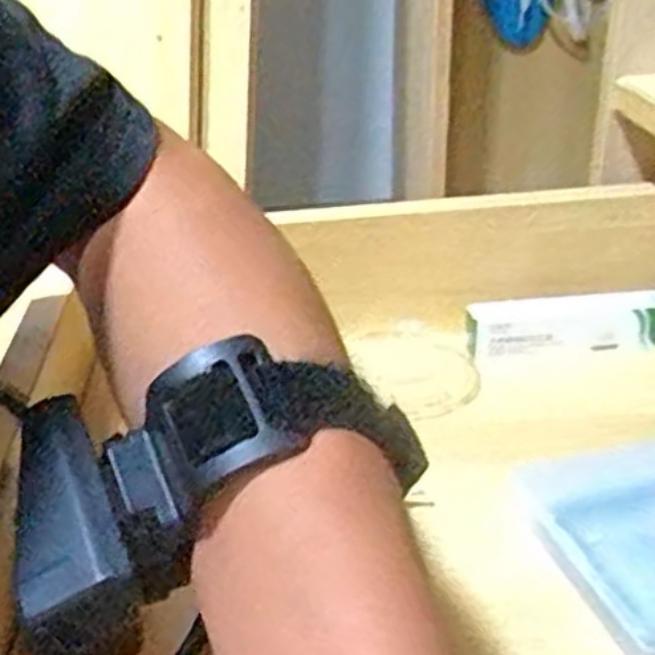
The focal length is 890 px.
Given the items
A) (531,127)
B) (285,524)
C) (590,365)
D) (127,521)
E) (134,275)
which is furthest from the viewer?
(531,127)

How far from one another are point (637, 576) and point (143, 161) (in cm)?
23.8

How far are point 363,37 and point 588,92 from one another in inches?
11.59

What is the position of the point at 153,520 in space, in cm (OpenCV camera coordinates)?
(-4.5, 4.9, 22.2)

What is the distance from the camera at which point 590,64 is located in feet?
3.580

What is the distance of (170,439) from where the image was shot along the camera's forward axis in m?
0.220

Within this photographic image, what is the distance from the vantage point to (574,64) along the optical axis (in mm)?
1098

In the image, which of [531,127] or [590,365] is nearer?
[590,365]

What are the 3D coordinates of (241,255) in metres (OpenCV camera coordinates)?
(-0.026, -0.021, 0.261)

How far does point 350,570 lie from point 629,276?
392mm

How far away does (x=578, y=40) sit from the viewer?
1080 mm

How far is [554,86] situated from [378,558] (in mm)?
968

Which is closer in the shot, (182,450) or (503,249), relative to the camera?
(182,450)

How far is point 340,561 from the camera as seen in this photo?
0.194 metres

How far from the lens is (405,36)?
3.435ft

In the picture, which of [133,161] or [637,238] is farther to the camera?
[637,238]

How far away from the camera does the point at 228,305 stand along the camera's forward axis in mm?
245

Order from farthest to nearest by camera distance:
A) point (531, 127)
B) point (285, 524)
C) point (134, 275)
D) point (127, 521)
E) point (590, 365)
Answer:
point (531, 127)
point (590, 365)
point (134, 275)
point (127, 521)
point (285, 524)

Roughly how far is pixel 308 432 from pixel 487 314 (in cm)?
31.7

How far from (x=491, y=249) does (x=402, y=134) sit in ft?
1.763

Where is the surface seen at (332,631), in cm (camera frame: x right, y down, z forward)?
(0.0, 6.2, 18.2)

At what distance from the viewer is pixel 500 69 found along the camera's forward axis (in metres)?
1.084

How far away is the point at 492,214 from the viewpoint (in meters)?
0.516
